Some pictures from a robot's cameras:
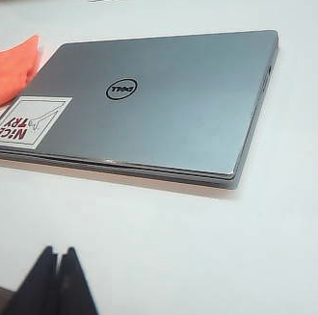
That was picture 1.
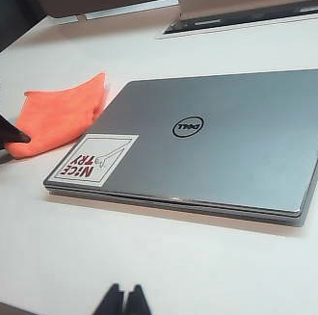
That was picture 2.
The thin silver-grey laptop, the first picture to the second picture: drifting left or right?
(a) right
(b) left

a

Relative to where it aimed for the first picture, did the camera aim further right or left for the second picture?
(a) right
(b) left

b

